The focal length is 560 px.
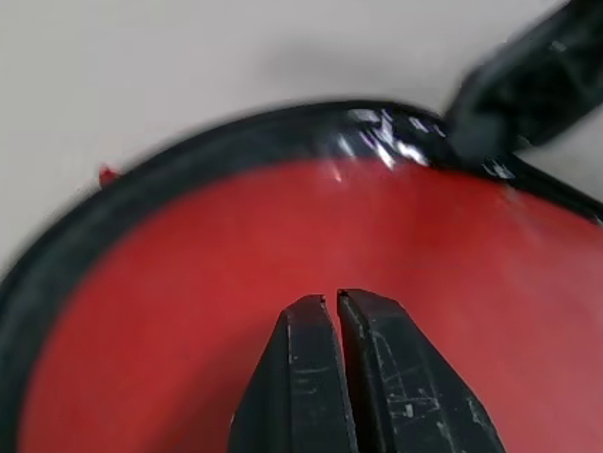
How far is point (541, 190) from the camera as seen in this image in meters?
0.157

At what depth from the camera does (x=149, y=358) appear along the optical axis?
10.5cm

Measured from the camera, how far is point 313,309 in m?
0.087

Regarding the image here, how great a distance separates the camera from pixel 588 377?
12.8 cm

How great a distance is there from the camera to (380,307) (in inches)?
3.44

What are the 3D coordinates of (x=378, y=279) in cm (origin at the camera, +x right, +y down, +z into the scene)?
(1.8, 1.3, 13.5)

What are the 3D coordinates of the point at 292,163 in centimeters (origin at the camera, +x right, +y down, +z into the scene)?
(-0.3, -1.8, 16.1)

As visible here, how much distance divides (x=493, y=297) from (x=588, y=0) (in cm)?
8.7

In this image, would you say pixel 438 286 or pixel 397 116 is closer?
pixel 438 286

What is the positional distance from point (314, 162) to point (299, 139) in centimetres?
1.1

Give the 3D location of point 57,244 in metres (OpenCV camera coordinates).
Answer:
(-0.050, 0.004, 0.113)

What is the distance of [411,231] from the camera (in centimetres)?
14.8

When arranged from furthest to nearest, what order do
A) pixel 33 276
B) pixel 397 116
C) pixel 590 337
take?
pixel 397 116, pixel 590 337, pixel 33 276

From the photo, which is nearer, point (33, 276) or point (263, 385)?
point (263, 385)

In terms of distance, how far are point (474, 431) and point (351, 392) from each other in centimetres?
1.8

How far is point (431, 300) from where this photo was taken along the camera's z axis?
133 mm

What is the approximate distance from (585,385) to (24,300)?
121 millimetres

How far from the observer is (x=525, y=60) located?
160 mm

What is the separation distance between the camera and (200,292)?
0.389ft

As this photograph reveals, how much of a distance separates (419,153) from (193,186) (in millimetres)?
65

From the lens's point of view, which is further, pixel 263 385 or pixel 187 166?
pixel 187 166

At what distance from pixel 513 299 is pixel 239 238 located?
69 mm

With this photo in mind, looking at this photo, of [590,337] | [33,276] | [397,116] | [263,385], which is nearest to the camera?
[263,385]
